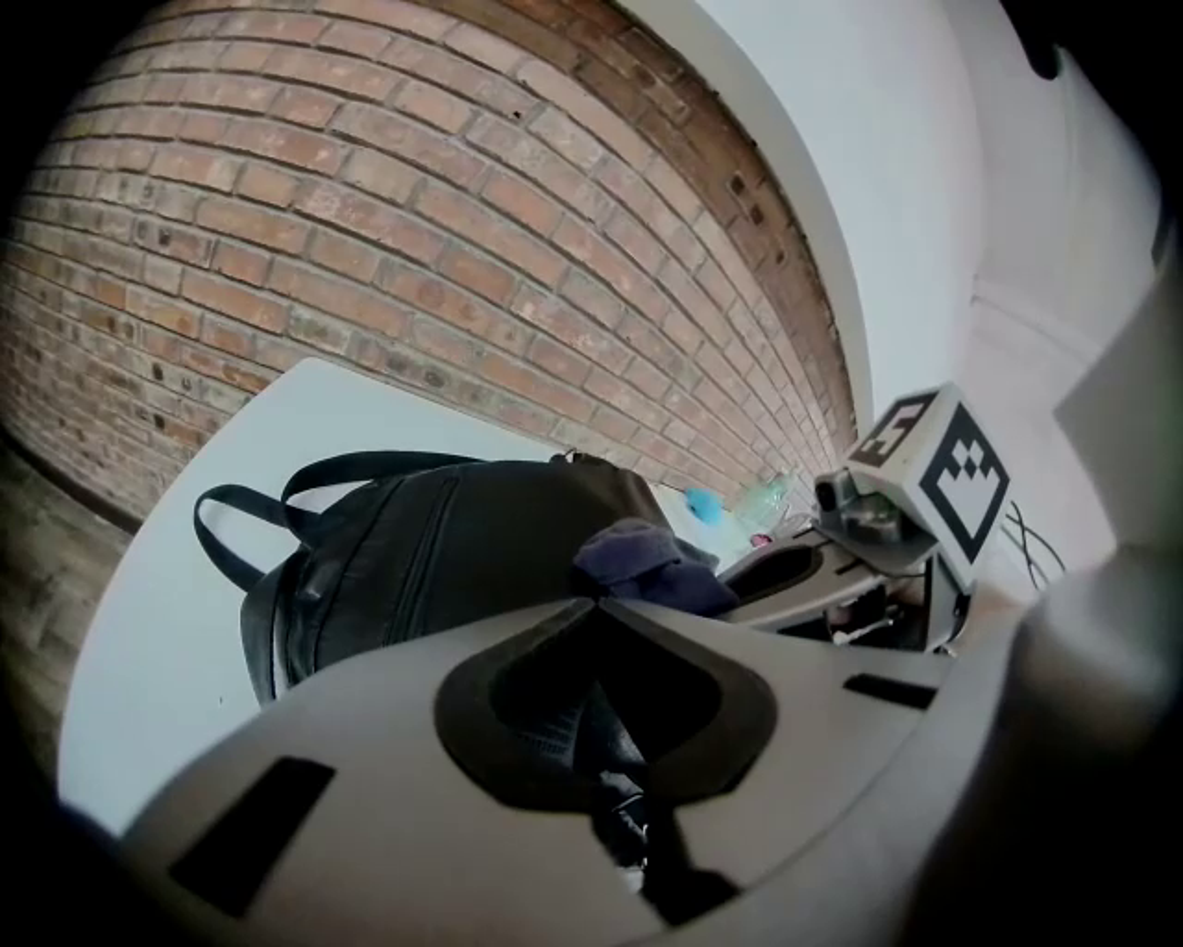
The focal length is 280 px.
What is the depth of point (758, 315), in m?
0.537
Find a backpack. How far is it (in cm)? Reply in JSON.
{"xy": [446, 541], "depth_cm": 17.1}
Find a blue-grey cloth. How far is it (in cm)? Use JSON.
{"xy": [634, 557], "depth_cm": 15.4}
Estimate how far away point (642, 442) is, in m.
0.653
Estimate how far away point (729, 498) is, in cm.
97.9
